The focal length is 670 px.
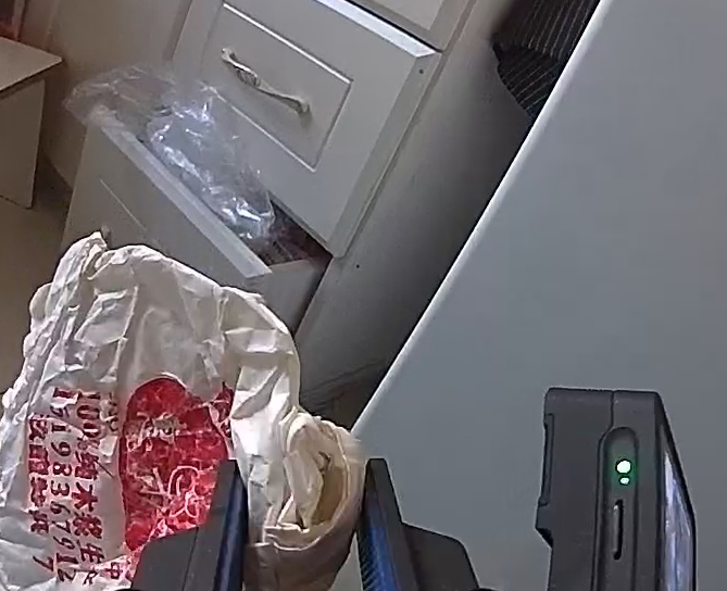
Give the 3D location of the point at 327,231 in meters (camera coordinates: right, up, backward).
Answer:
(-0.033, 0.060, -0.631)

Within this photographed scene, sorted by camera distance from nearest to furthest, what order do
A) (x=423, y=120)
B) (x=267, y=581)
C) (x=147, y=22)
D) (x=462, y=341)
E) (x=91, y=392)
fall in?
(x=267, y=581), (x=91, y=392), (x=462, y=341), (x=423, y=120), (x=147, y=22)

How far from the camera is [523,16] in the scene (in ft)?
1.716

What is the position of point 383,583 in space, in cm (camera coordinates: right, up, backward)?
(0.3, -3.9, -8.5)

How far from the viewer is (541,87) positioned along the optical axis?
0.531 m

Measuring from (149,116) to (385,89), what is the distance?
0.259m

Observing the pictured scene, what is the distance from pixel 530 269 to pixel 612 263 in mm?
47

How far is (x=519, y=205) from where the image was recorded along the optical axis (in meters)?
0.353

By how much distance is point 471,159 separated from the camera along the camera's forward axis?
0.658 metres

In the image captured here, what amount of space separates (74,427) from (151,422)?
20 mm

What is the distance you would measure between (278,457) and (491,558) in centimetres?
34.7

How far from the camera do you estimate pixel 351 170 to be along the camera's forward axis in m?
0.598

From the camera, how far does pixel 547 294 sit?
0.356 metres

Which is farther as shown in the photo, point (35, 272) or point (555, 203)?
point (35, 272)

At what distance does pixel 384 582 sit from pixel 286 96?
0.584 meters

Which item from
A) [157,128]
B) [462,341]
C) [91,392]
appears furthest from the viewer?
[157,128]

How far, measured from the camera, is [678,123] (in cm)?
29.6

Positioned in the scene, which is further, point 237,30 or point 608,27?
point 237,30

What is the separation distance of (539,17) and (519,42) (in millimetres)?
28

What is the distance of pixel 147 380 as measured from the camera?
14.4cm

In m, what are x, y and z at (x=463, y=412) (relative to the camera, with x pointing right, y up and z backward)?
(0.061, -0.070, -0.401)

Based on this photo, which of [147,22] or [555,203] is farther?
[147,22]

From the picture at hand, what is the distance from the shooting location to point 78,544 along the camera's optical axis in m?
0.138
